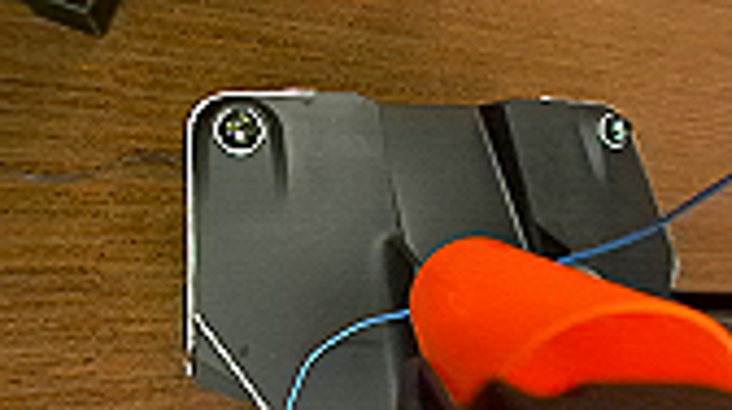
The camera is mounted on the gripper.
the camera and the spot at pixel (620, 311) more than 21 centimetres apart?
no

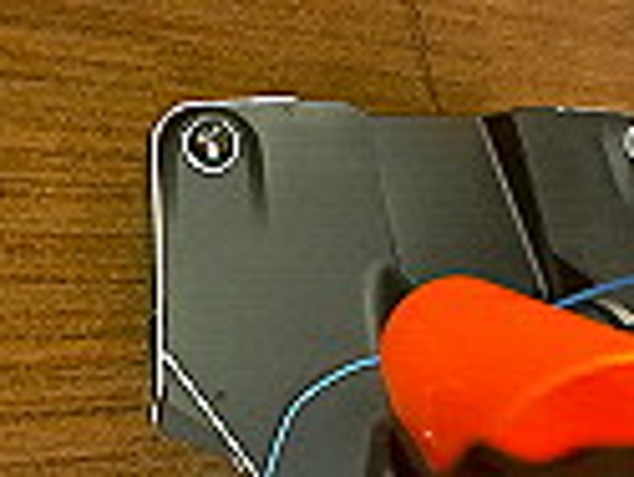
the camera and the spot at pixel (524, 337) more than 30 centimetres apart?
no

